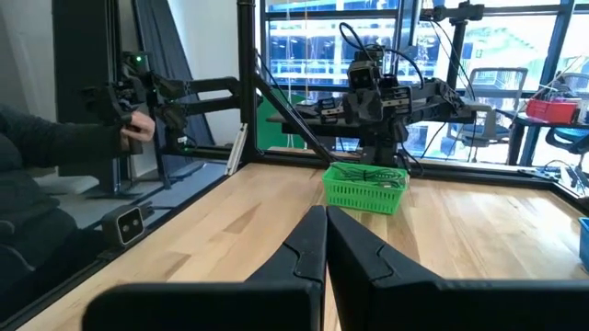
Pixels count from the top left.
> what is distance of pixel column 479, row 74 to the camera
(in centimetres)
282.2 centimetres
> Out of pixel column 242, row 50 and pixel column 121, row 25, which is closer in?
Pixel column 242, row 50
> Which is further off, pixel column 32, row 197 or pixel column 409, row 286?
Pixel column 32, row 197
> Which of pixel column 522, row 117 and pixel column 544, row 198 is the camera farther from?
Pixel column 522, row 117
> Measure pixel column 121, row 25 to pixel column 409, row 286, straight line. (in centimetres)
309.4 centimetres
